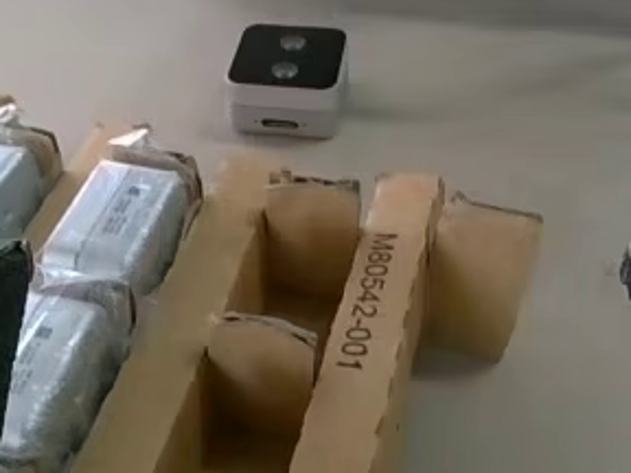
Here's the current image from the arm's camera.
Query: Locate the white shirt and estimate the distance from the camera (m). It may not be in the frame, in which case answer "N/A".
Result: N/A
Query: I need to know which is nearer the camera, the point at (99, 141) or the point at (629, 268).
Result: point at (629, 268)
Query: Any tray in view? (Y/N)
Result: Y
